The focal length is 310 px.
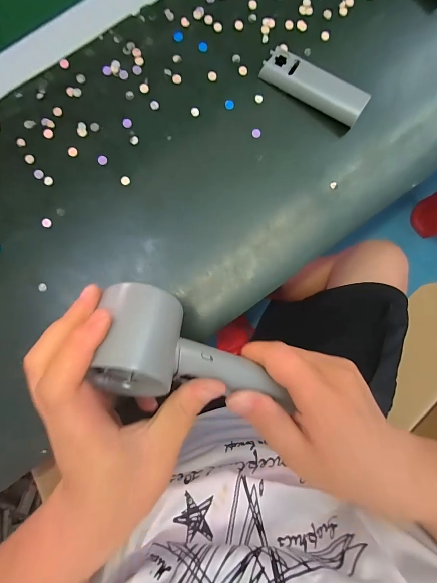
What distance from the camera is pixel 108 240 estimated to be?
29.2 centimetres

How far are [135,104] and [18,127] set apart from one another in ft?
0.37

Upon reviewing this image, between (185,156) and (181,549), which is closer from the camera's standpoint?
(181,549)

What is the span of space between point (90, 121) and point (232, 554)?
0.38m

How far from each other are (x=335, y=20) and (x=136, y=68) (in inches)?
8.14

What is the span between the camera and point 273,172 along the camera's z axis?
299 mm

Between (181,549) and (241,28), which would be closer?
(181,549)

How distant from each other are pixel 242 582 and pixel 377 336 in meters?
0.37

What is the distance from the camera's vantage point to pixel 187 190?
0.30 metres

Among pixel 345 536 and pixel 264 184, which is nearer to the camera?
pixel 345 536

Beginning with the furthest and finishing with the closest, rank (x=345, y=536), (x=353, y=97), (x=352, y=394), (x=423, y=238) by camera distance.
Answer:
(x=423, y=238)
(x=353, y=97)
(x=345, y=536)
(x=352, y=394)

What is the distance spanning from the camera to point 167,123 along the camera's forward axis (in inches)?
11.74

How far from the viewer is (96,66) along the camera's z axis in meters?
0.30

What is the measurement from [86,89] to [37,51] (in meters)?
0.08

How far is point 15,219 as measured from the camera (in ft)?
0.95

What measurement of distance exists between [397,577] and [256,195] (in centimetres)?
30.3

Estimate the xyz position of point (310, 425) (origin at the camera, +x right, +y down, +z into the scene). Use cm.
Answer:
(5.7, 8.4, 19.1)

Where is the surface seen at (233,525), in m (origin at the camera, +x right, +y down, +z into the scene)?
(0.013, 0.194, 0.256)

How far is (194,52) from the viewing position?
30.4cm

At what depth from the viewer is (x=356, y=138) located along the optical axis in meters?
0.30

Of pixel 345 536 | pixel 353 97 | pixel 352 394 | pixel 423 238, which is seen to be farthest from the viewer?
pixel 423 238

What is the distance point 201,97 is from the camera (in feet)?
0.99

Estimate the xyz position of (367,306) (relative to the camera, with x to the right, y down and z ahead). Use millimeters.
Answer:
(240, 24, 492)
